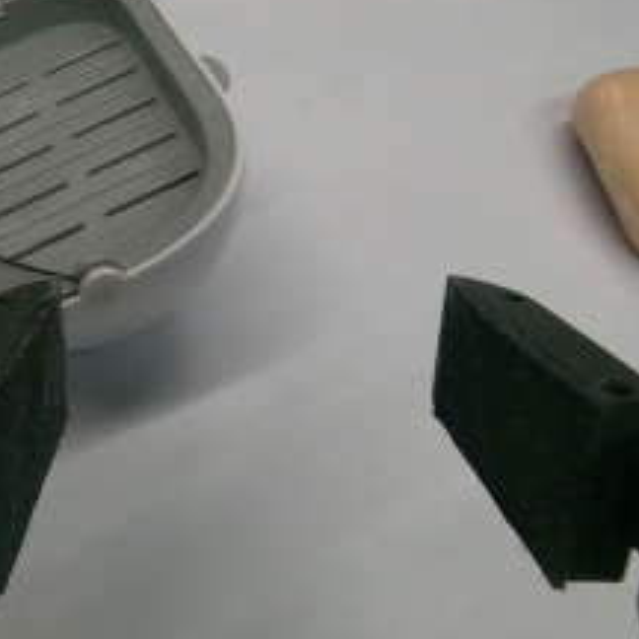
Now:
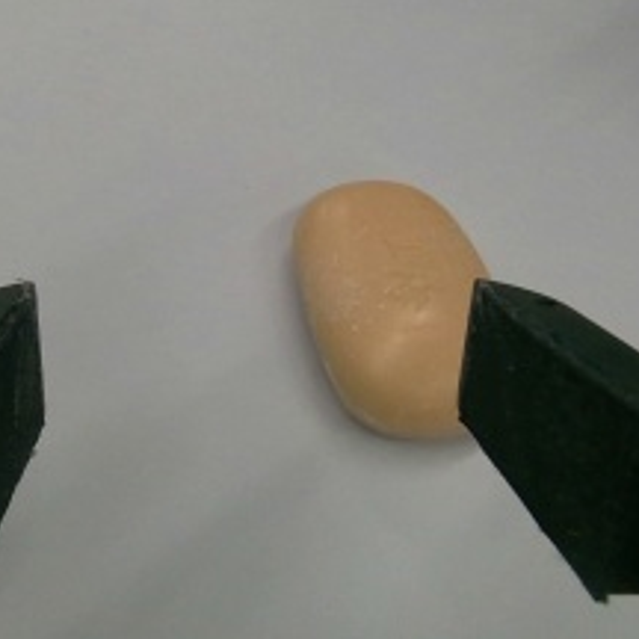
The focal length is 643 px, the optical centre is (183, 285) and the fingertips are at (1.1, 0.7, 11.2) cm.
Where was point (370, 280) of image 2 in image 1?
out of view
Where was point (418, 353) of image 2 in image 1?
out of view
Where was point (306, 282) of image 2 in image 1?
[600, 135]
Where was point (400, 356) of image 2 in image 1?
out of view
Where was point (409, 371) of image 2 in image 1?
out of view
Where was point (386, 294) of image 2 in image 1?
out of view
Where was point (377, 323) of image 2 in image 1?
out of view
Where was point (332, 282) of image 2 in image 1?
[634, 131]
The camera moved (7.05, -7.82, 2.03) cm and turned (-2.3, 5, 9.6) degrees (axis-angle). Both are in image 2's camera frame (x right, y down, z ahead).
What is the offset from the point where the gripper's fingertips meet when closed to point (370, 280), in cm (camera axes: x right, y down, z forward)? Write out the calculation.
Same point in image 1: out of view, so can't triangulate
Depth ≈ 18.9 cm
Right of the camera = (x − centre x) × depth / focal length = (370 − 183) × 18.9 / 643 = 5.5 cm
Down from the camera = (y − centre y) × depth / focal length = (280 − 285) × 18.9 / 643 = -0.1 cm
From the fingertips = (right, down, depth) − fingertips = (5.5, -0.1, 18.9) − (1.1, 0.7, 11.2) = (4.4, -0.8, 7.7) cm
Between the fingers? no
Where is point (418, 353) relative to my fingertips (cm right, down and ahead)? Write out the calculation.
Same point in image 1: out of view, so can't triangulate
Depth ≈ 17.6 cm
Right of the camera = (x − centre x) × depth / focal length = (418 − 183) × 17.6 / 643 = 6.4 cm
Down from the camera = (y − centre y) × depth / focal length = (353 − 285) × 17.6 / 643 = 1.9 cm
From the fingertips = (right, down, depth) − fingertips = (6.4, 1.9, 17.6) − (1.1, 0.7, 11.2) = (5.3, 1.2, 6.4) cm
Between the fingers? no
